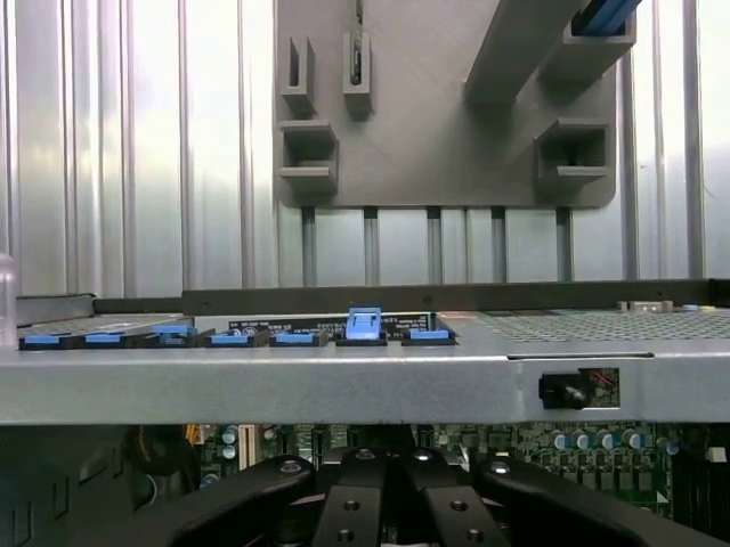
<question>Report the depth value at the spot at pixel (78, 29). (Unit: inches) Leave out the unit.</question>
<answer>11.4</answer>
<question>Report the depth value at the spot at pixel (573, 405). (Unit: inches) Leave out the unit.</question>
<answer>4.3</answer>
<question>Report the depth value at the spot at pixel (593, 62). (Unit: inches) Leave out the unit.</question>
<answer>9.8</answer>
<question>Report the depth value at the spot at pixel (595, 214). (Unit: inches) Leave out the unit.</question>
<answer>10.9</answer>
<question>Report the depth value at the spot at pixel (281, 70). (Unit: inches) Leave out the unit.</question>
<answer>10.3</answer>
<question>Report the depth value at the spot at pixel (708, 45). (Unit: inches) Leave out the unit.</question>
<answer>10.8</answer>
